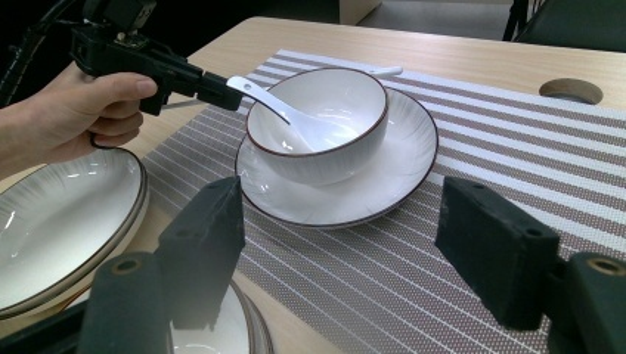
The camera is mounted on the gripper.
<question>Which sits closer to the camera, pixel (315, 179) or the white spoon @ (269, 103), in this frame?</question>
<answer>pixel (315, 179)</answer>
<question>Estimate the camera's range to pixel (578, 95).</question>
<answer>30.7 centimeters</answer>
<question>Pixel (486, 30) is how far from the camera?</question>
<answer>164.0 centimeters</answer>
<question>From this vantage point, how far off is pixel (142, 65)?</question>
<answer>25.7 centimeters</answer>
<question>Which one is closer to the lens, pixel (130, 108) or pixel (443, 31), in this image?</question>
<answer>pixel (130, 108)</answer>
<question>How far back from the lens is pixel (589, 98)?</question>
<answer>30.0 centimeters</answer>
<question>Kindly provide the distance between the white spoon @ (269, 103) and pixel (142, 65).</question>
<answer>10.6 centimeters</answer>
